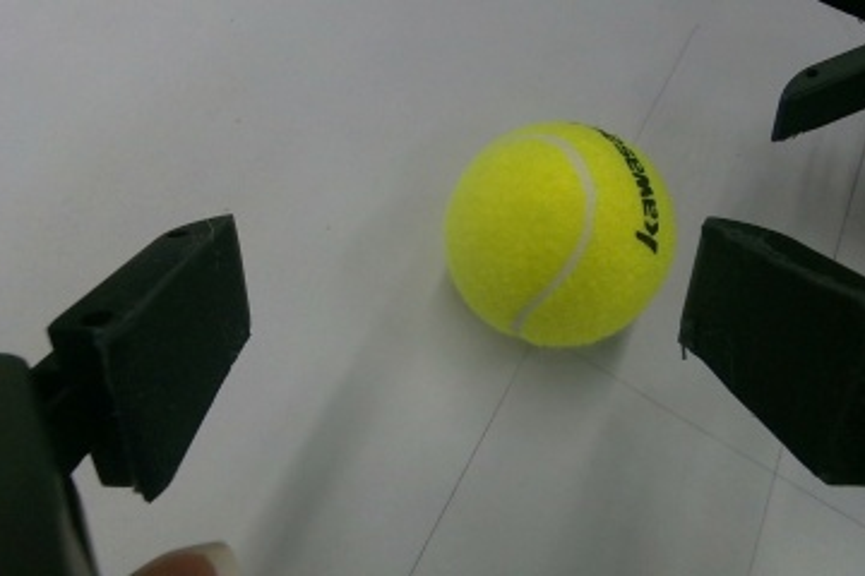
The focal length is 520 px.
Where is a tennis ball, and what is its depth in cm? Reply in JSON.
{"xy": [561, 229], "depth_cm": 13.0}
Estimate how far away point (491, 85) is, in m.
0.230
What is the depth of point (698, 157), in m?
0.228
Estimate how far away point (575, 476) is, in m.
0.167
